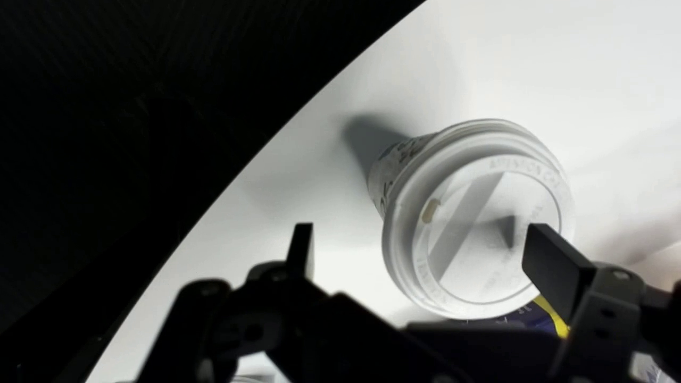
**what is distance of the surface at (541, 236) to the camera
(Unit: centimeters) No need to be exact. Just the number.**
14

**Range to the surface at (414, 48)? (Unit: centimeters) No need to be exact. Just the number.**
26

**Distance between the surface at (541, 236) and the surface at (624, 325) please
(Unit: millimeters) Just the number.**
59

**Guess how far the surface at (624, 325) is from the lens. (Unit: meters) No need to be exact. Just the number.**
0.09

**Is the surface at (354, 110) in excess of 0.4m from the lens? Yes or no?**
no

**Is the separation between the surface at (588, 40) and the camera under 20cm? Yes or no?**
no

